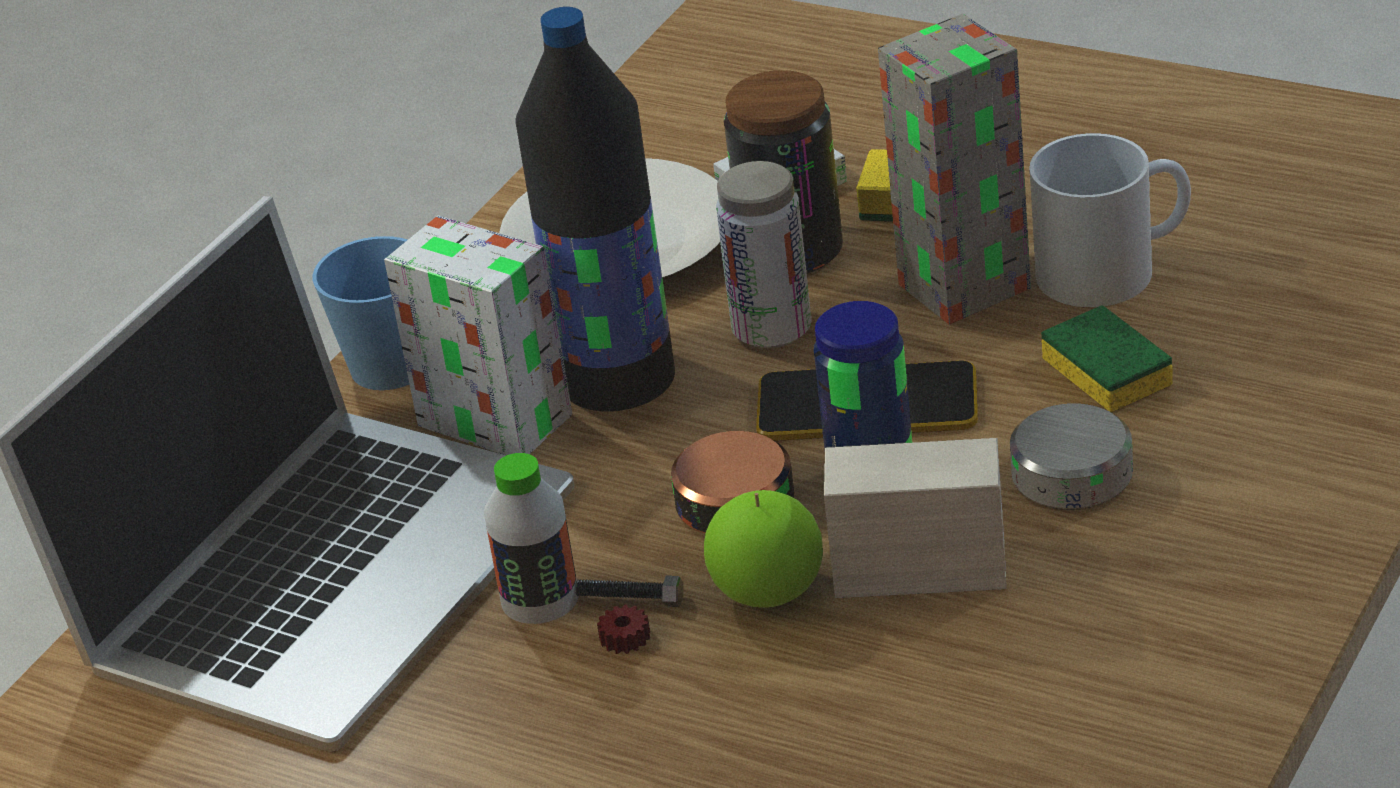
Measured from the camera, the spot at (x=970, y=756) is 201cm away.
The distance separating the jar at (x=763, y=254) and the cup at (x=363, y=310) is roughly 30cm.
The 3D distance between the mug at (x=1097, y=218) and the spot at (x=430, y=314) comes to 50cm.
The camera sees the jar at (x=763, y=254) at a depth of 234cm.
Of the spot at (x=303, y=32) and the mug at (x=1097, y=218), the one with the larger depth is the spot at (x=303, y=32).
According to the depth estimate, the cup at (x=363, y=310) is 235cm from the camera.
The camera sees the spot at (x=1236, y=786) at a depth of 196cm.
